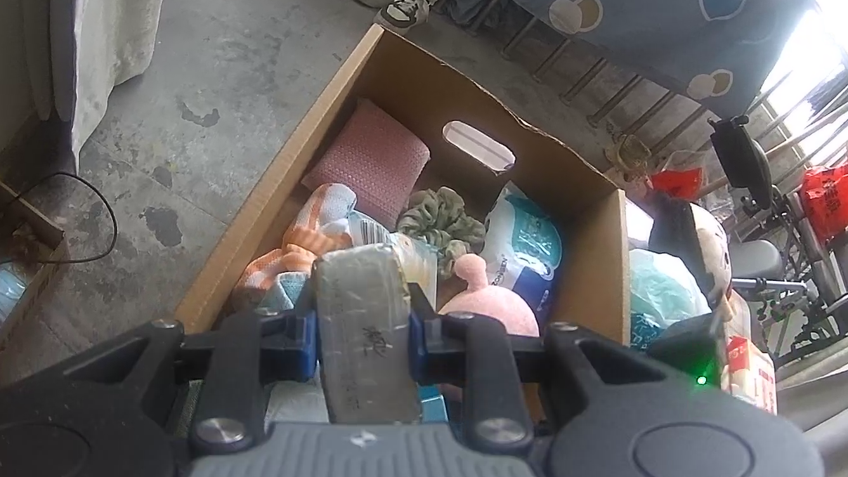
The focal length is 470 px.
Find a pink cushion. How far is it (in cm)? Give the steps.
Location: (376, 157)
Edges: (333, 142), (414, 185)
Apparent size = sqrt((414 - 333)**2 + (185 - 142)**2) = 92 px
Actual size ~ 8.2 cm
Distance from the camera = focal length * actual size / apparent size = 470 * 8.2 / 92 = 41.9 cm
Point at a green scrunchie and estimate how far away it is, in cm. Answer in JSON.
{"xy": [436, 217], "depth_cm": 42.1}
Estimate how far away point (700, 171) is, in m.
1.24
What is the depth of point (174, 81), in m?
0.95
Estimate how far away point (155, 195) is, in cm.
79.8
